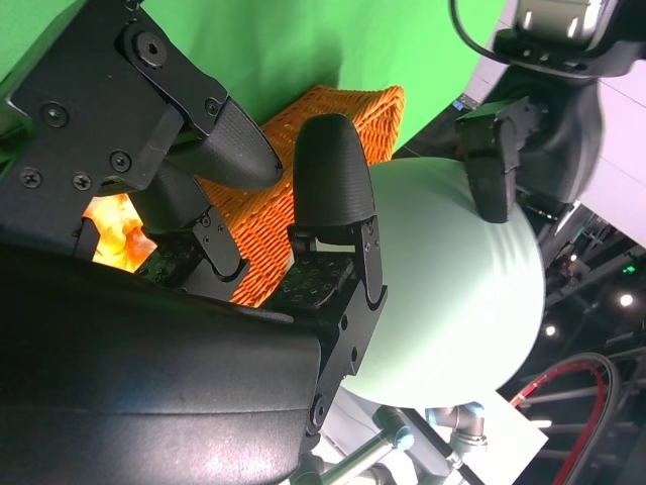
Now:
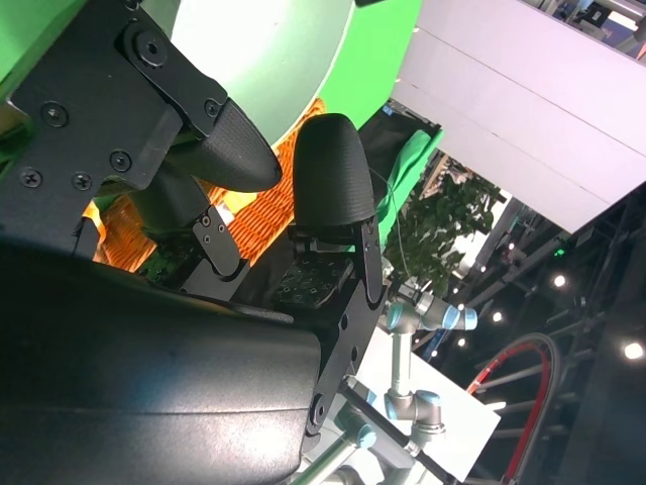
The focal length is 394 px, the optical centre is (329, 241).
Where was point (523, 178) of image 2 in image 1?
[597, 186]
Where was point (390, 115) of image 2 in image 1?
[459, 110]
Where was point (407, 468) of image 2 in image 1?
[443, 476]
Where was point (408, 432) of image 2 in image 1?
[447, 440]
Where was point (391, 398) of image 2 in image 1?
hidden
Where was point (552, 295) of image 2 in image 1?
[616, 314]
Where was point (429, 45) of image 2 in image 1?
hidden
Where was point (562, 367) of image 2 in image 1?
[621, 393]
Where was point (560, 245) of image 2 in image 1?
[631, 261]
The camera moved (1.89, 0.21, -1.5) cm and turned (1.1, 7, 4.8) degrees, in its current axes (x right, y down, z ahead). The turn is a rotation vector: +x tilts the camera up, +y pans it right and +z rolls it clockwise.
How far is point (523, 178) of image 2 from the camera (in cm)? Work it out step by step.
Same point in image 1: (597, 186)
Lens distortion: small
Corrected for the turn = (597, 186) rotated by (-1.1, -7, -4.8) degrees = (526, 179)
Parallax in x = 526 - 523 = 3 px, too small to triangulate
Depth by eye ≈ 252.5 cm
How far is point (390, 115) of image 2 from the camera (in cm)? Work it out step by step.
Same point in image 1: (459, 110)
Lens distortion: small
Corrected for the turn = (459, 110) rotated by (-1.1, -7, -4.8) degrees = (396, 114)
Parallax in x = 396 - 390 = 6 px, too small to triangulate
Depth by eye ≈ 122.8 cm
